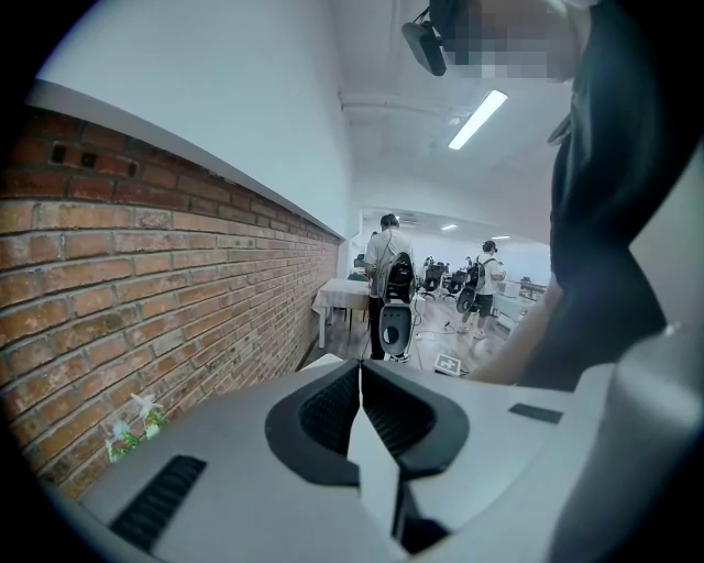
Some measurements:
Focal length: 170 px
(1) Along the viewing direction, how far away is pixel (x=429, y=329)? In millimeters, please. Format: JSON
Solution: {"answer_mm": 2865}
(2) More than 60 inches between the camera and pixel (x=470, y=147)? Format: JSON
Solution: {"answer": true}
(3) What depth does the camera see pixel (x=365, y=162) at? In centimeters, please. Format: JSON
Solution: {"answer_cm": 286.8}
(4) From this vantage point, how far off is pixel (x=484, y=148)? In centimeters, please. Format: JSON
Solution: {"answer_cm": 209.1}
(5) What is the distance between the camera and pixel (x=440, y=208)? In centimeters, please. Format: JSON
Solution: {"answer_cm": 295.0}
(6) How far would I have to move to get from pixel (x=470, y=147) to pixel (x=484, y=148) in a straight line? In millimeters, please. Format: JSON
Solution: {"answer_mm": 276}
